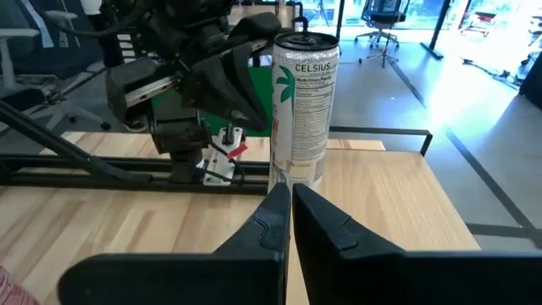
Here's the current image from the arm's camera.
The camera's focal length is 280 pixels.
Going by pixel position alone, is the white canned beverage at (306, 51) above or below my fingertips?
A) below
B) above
B
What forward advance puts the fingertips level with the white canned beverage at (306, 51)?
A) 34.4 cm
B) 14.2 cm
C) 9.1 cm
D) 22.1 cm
B
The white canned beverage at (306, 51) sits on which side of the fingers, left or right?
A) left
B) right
B
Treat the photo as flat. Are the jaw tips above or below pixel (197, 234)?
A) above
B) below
A
